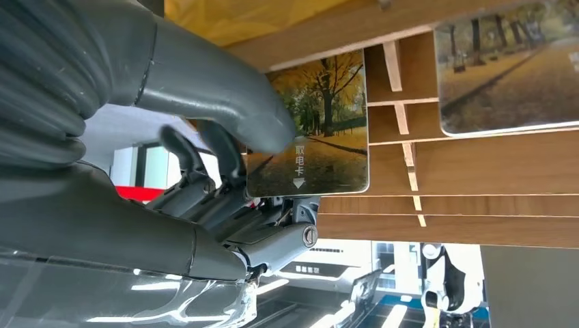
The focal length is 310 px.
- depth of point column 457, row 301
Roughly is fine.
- 1.8 m
